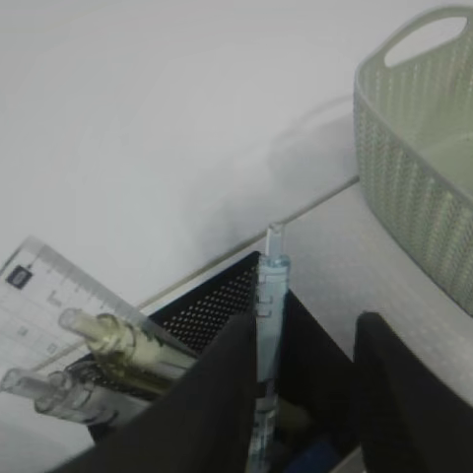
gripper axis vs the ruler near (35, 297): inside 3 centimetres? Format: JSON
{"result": false}
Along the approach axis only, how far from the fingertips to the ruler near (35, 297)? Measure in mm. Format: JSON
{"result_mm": 6}
